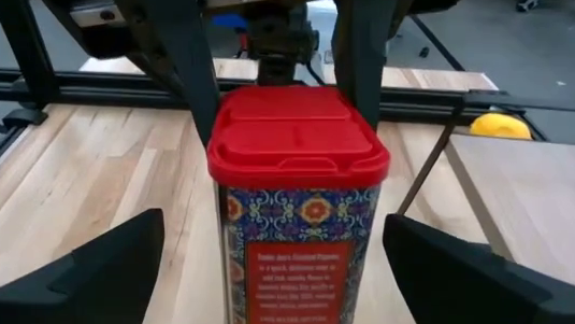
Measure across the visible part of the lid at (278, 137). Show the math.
Real size: about 4.5 cm
Endpoints: (212, 137), (376, 137)
Size in pixels = 376 - 212 = 164 px
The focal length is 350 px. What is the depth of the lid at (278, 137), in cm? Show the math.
Depth = focal length * real size / size in pixels = 350 * 4.5 / 164 = 9.6 cm
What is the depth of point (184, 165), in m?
0.45
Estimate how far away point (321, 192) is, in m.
0.09
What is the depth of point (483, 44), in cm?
265.5
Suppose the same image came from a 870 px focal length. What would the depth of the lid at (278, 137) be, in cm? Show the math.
Depth = focal length * real size / size in pixels = 870 * 4.5 / 164 = 23.9 cm
